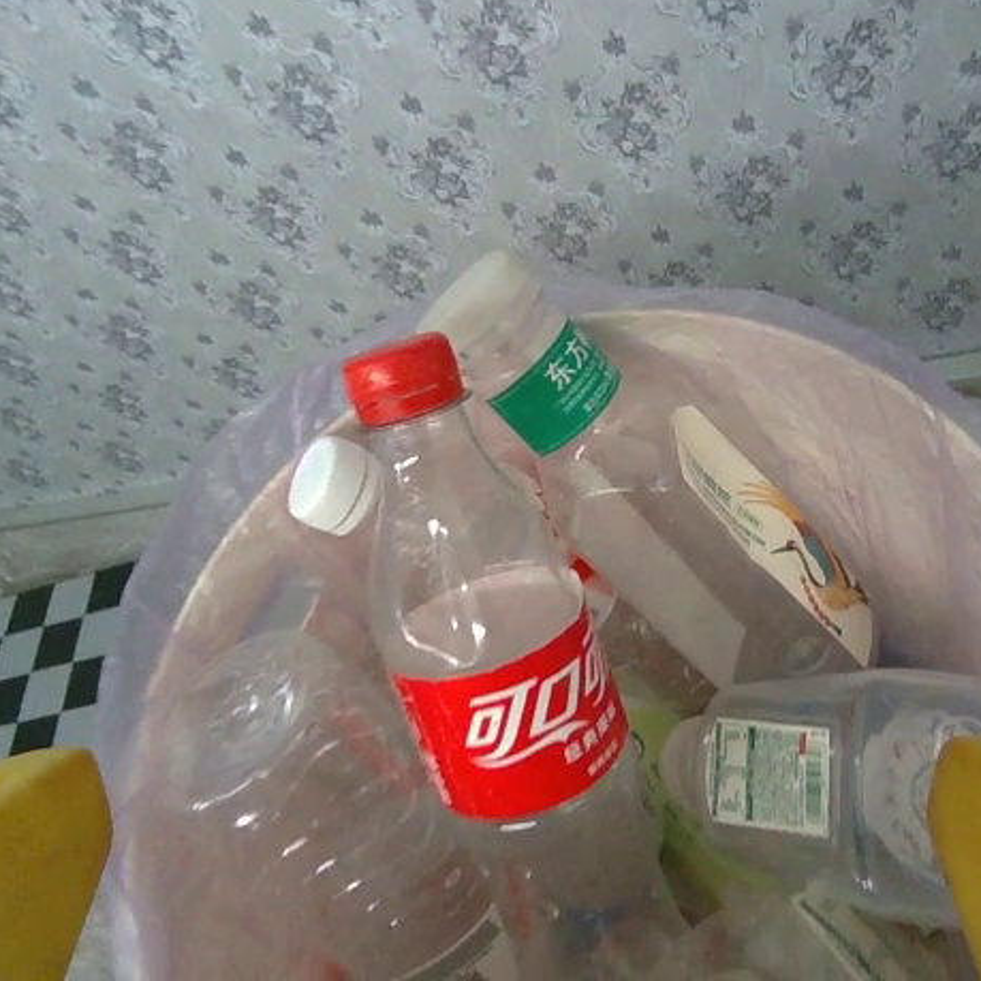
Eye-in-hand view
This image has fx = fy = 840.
Am I, at my fingertips, closer than 5.9cm to the bottles at (492, 712)? Return a boolean.
Answer:
False
